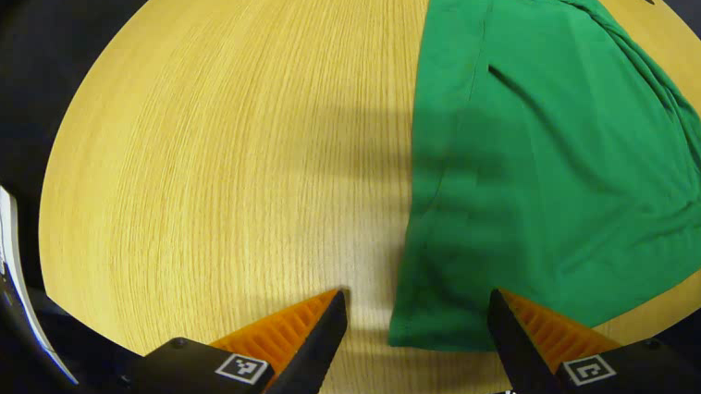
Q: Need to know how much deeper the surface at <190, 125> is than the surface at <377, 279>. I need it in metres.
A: 0.044
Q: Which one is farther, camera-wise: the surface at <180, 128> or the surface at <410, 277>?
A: surface at <180, 128>
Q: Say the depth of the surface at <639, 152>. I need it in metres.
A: 0.147
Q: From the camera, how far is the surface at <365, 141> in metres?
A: 0.177
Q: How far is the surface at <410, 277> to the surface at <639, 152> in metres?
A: 0.212
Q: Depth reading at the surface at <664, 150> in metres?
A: 0.142
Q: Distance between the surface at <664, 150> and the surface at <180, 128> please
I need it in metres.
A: 0.405
